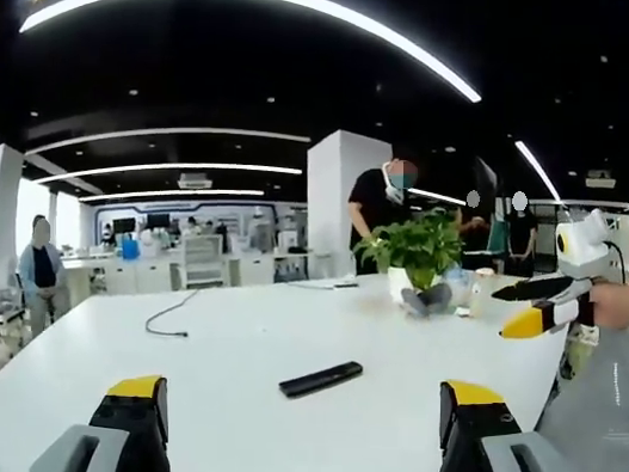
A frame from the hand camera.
Q: How far into the scene is the white pillar at 330,206, counting from the camera? Reply in plain English.
A: Close to 353.3 cm.
Q: Which is nearer to the camera, would you say: the point at 210,201 or the point at 295,121? Reply in plain English.
A: The point at 295,121 is closer.
Q: ok so the black remote control at 321,379 and the potted green plant at 423,262, which one is further away from the camera in this shot
Reply in plain English.
A: The potted green plant is the more distant one.
